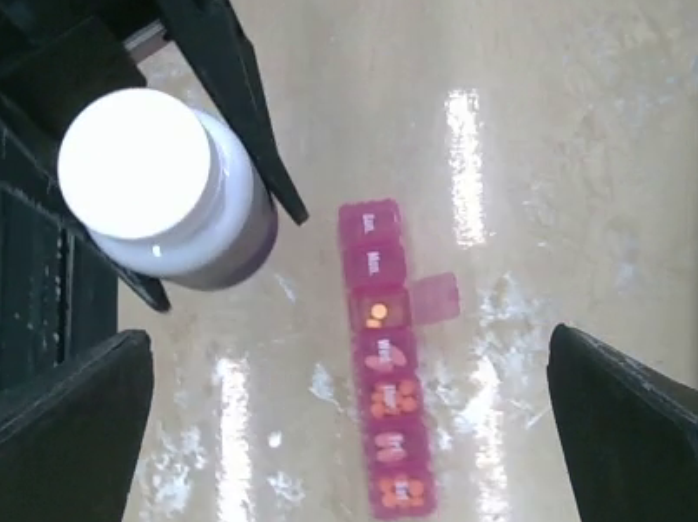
I want the one farther from the camera, the spot at <410, 514> or the spot at <631, 7>.
=> The farther one is the spot at <631, 7>.
For this image, determine the depth of the spot at <485, 214>. Use mm.
=> I'd say 464 mm.
Find the depth of the spot at <631, 398>. Use mm.
=> About 102 mm.
Guess how far the spot at <174, 14> is from the lens. Use mm.
=> Roughly 196 mm.
From where the camera stands, is the spot at <391, 519> or the spot at <636, 422> closer?
=> Looks like the spot at <636, 422>.
Please give distance of the spot at <485, 214> from the spot at <631, 7>. Use mm.
=> Just about 186 mm.
